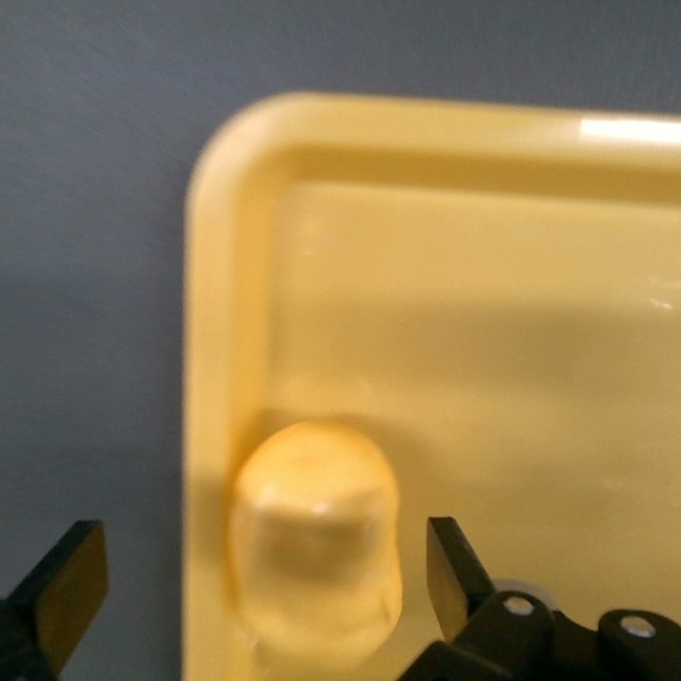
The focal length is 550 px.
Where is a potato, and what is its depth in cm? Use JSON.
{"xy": [318, 539], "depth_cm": 17.6}
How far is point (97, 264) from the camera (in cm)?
21.1
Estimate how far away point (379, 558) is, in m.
0.18
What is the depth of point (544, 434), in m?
0.21
